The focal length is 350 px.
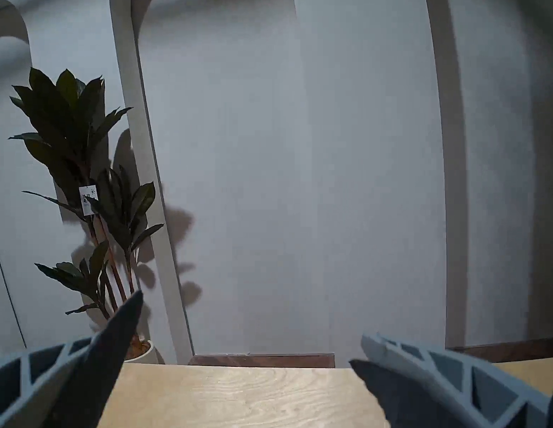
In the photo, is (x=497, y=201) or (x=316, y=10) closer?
(x=316, y=10)

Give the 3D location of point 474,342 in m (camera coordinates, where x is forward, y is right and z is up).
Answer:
(1.649, 0.994, -0.627)

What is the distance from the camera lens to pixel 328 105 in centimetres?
138.8

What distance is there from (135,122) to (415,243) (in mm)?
1351

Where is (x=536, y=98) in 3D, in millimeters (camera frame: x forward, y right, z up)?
(1436, 1147, 513)

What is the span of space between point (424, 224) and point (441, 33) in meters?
0.829

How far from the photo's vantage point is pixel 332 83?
4.497 feet

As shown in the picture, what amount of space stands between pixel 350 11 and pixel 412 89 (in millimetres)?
380

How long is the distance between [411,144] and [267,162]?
24.89 inches

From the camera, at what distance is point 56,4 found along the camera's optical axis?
1454 millimetres

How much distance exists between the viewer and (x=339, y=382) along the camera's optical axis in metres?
0.417

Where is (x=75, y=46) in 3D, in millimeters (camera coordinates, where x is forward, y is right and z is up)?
(1477, -920, 795)

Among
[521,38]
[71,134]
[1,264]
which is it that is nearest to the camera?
[71,134]

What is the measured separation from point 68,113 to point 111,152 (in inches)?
11.65

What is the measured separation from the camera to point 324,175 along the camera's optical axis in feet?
4.714

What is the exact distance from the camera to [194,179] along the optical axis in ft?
5.630

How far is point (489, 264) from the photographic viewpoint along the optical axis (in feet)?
5.189

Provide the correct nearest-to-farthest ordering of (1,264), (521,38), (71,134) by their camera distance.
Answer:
(71,134)
(521,38)
(1,264)

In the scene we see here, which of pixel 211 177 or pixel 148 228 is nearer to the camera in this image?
pixel 148 228

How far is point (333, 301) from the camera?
59.98 inches

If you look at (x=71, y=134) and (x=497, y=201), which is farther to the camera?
(x=497, y=201)

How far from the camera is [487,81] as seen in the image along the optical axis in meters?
1.460

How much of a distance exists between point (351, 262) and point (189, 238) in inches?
32.67
